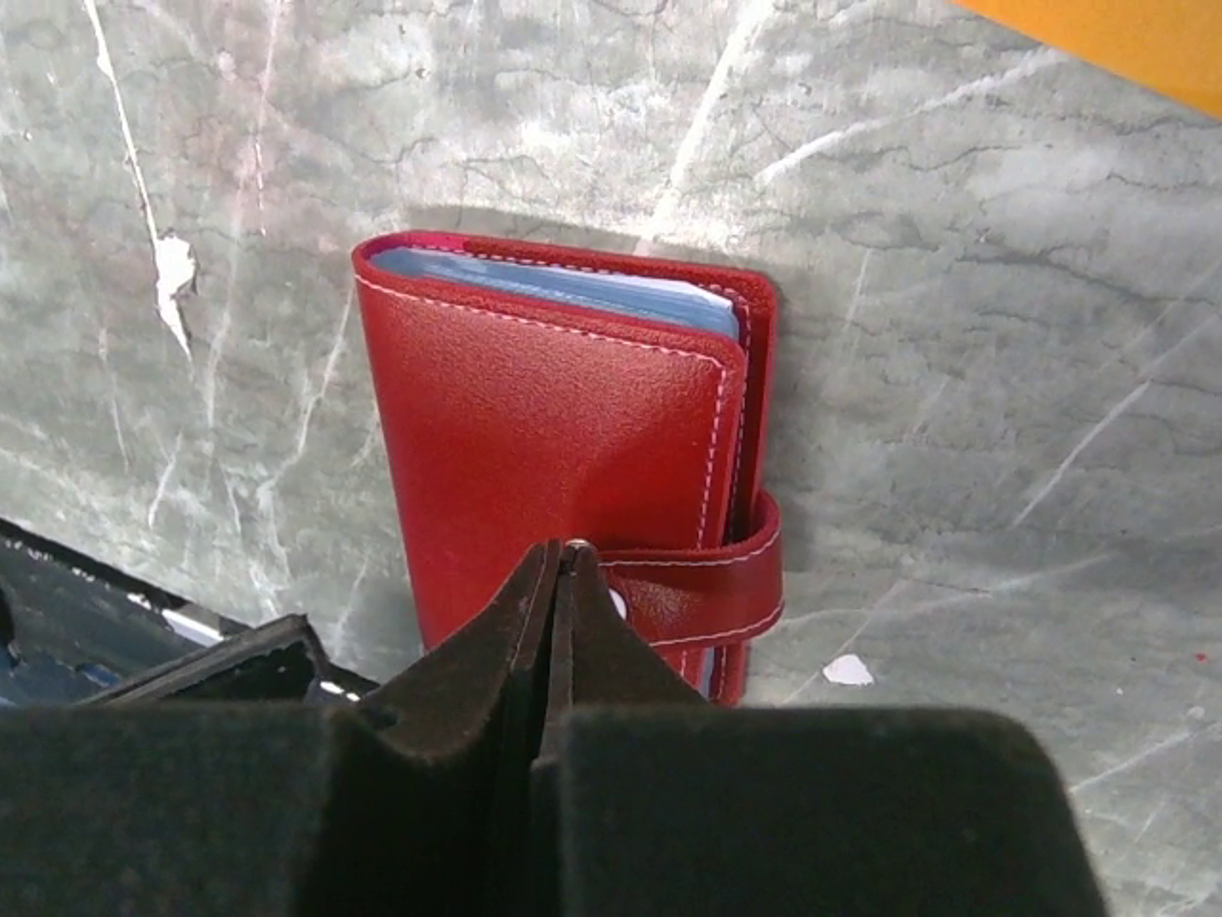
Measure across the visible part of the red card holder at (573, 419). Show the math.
Physical size ≈ 7.3 cm
Edges: (392, 470), (761, 463)
Size in pixels = √((761 - 392)² + (470 - 463)²) = 369 px
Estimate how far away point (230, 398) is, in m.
0.21
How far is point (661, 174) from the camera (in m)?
0.13
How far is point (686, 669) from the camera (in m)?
0.16
